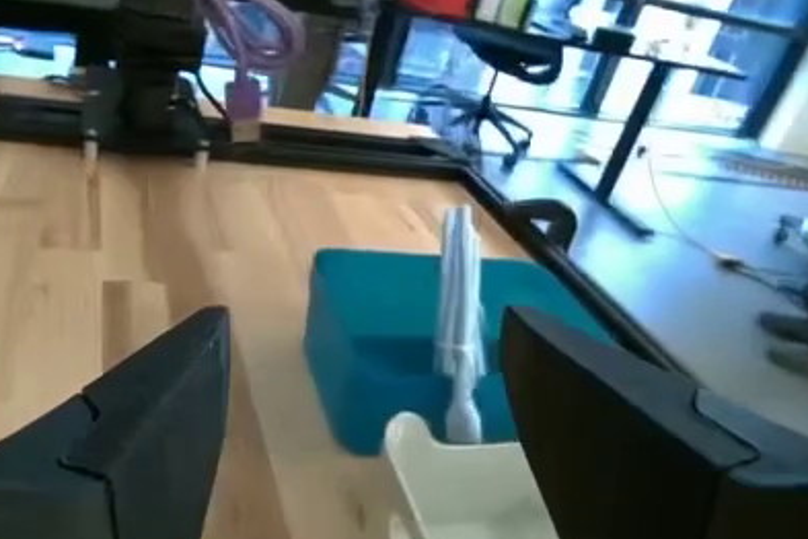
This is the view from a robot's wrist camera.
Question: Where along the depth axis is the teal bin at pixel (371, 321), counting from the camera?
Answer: 19.0 inches

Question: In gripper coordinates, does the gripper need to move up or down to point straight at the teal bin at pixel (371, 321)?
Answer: down

